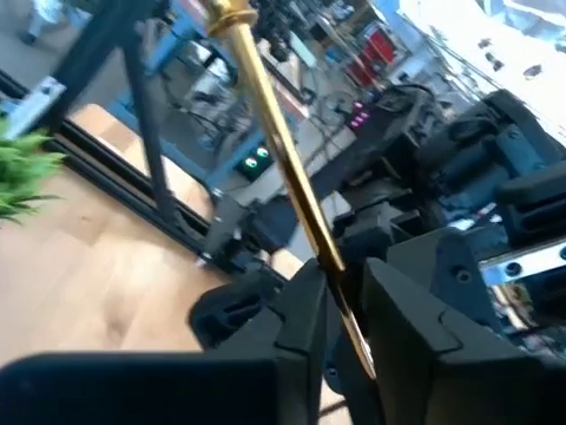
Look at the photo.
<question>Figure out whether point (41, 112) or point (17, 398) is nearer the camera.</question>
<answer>point (17, 398)</answer>
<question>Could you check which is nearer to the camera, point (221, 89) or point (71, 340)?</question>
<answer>point (71, 340)</answer>
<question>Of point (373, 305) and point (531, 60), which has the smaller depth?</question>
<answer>point (373, 305)</answer>
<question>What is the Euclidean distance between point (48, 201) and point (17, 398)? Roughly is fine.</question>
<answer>578 mm</answer>
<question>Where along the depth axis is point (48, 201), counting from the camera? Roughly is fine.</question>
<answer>537 mm</answer>
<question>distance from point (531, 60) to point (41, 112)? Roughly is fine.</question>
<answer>4989 mm</answer>
